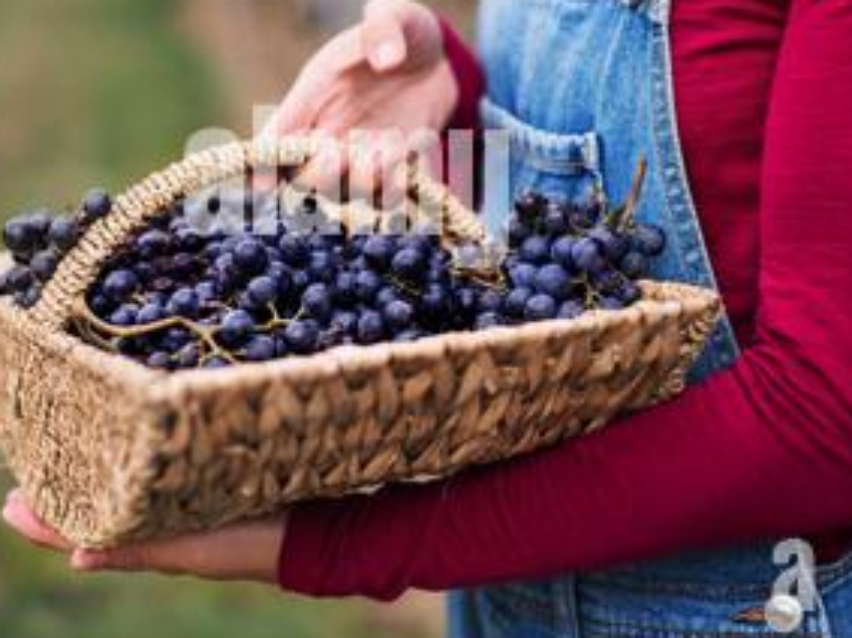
### If you measured straight from the wicker basket at (290,404) to the woven basket handle at (203,179) with a ruler, what would you get in millimeters? Answer in JSON.
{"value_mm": 167}

